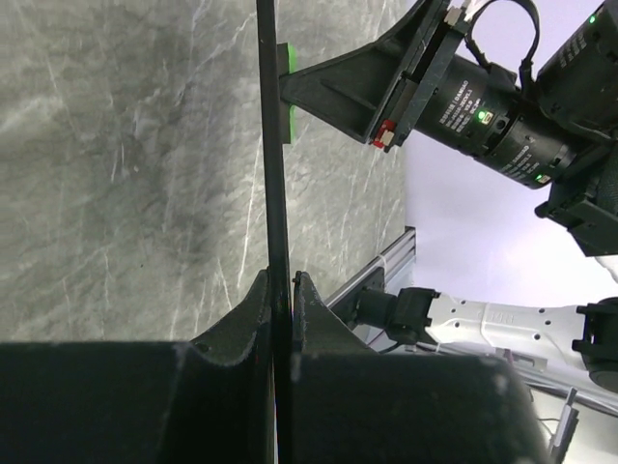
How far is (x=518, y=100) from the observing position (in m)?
0.246

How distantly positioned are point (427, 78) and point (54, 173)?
25.7cm

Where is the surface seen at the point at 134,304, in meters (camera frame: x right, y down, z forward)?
(-0.148, 0.060, 0.322)

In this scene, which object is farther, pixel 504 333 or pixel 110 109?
pixel 504 333

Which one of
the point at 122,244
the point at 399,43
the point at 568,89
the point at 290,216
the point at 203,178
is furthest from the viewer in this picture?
the point at 290,216

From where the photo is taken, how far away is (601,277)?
70.0 centimetres

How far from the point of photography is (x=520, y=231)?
0.756 metres

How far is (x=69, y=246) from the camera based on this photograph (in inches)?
10.69

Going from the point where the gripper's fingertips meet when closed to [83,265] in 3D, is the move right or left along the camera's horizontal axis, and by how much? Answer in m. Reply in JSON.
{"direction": "left", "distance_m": 0.163}

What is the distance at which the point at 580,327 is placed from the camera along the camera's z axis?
0.437 m

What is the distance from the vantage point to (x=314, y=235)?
21.15 inches

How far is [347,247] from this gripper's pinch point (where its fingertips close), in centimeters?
48.3

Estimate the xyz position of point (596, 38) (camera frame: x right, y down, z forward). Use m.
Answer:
(0.150, -0.102, 0.194)

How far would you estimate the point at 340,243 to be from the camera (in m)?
0.605

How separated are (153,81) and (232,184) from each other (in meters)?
0.124

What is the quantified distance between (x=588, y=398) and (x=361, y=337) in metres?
0.446

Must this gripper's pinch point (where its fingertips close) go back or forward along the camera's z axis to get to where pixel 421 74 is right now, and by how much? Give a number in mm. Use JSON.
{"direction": "forward", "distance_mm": 99}

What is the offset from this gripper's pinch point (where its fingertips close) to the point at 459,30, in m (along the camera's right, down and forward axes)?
(0.097, -0.140, 0.075)

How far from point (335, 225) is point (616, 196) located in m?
0.379

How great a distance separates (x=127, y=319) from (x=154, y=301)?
28 mm

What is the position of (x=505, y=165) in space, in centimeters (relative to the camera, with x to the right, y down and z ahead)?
(13.9, -4.8, 26.4)

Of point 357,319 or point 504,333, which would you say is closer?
point 504,333

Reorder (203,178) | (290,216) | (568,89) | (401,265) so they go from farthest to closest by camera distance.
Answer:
(401,265) > (290,216) > (203,178) > (568,89)

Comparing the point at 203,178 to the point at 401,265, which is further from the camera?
the point at 401,265

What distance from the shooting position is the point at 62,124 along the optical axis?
25.7 cm

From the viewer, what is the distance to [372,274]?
70.9 cm

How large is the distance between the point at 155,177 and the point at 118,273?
0.085m
